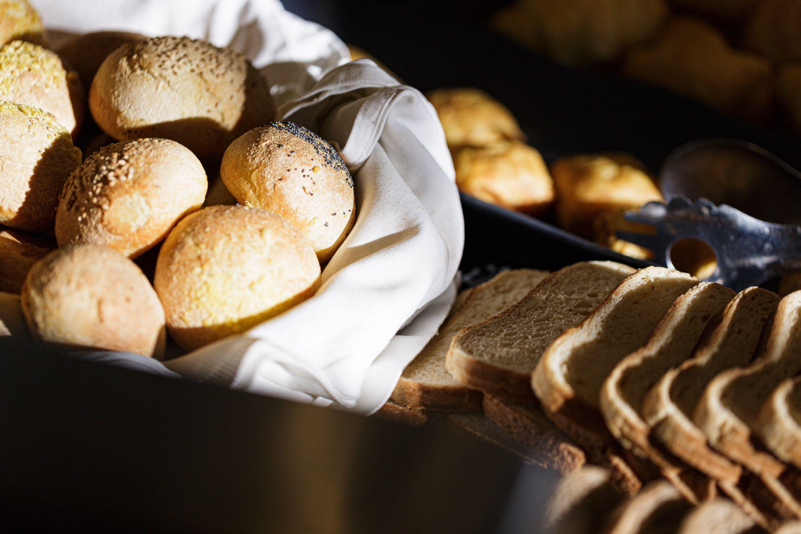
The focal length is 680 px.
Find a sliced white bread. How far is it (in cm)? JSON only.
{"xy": [650, 370], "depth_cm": 32.0}
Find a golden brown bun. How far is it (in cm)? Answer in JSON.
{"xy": [178, 94], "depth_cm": 35.7}
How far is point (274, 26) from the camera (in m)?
0.482
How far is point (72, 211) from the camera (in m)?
0.308
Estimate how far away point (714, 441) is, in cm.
27.8
